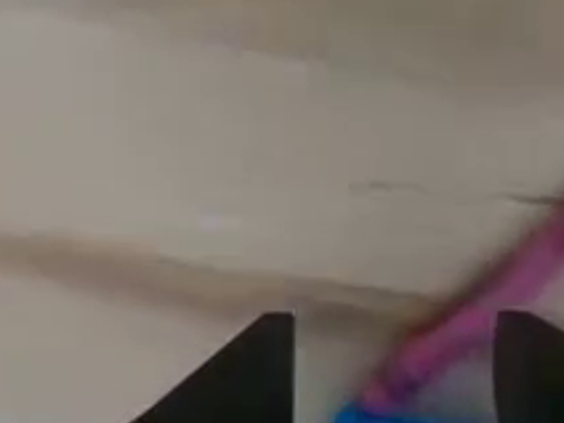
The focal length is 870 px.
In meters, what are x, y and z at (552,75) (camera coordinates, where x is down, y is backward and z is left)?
(-0.023, -0.141, -0.045)

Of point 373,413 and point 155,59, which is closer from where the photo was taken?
point 155,59

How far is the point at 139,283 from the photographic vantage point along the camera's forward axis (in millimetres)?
169

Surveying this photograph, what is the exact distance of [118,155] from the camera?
0.516 ft

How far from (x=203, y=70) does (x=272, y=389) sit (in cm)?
7.7

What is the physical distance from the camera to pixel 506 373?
0.102 meters

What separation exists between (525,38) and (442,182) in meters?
0.029

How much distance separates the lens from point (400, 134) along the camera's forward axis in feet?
0.489

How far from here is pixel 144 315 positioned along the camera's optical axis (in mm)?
173

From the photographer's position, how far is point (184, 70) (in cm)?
14.8

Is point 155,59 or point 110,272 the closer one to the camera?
point 155,59

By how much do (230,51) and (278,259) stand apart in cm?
4.1

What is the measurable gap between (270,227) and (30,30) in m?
0.054

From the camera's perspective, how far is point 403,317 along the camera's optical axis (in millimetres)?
166

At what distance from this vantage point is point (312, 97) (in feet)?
0.485

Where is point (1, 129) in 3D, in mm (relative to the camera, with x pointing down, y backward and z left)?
(-15, -158, 50)

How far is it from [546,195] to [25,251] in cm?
9.9

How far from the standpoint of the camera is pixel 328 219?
0.519ft

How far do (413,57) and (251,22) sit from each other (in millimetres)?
28

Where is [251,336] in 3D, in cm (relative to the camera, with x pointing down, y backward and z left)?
(1.4, -9.7, 0.3)
